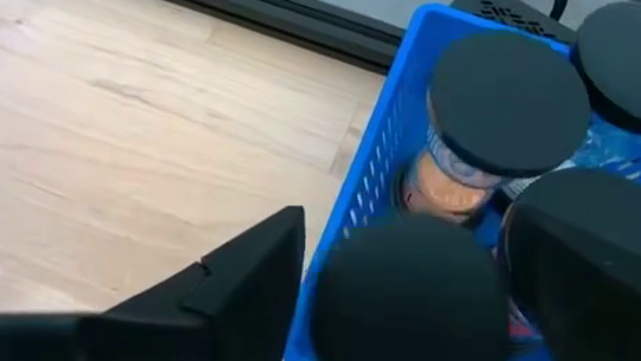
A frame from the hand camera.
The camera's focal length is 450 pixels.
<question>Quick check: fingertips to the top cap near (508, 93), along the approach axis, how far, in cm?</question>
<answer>About 2.0 cm along the axis.</answer>
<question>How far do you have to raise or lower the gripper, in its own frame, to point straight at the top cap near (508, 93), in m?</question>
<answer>Shift 0.027 m up.</answer>
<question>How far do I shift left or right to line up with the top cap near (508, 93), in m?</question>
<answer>About 0.028 m right.</answer>
